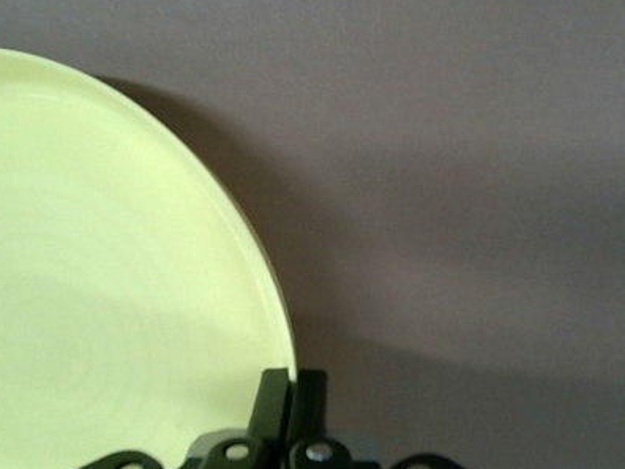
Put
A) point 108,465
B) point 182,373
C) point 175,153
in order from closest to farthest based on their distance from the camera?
point 108,465
point 175,153
point 182,373

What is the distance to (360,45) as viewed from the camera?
6.68 inches

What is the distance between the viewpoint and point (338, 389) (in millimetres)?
195

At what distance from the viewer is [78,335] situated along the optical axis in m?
0.20

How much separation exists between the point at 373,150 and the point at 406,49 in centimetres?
3.0

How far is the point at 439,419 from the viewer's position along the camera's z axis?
0.633ft

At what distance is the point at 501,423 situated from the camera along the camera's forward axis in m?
0.19

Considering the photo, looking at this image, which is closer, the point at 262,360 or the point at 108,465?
the point at 108,465

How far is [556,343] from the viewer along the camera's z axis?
0.599 ft

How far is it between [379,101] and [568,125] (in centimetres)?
5.4

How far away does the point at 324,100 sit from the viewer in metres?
0.17

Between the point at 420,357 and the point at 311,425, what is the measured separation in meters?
0.06

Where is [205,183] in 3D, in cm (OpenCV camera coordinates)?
(-2.9, -1.4, 16.9)

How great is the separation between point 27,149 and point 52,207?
19 millimetres

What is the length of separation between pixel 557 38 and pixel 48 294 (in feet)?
0.56

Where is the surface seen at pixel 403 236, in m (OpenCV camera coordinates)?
(0.027, 0.000, 0.181)

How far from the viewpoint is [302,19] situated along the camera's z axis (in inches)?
6.69

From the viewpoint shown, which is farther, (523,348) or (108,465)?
(523,348)

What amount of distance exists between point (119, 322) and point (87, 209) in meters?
0.04

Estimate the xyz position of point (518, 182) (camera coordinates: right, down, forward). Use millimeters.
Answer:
(59, -15, 173)

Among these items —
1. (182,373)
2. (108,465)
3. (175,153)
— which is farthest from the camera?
(182,373)

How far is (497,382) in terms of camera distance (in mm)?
188
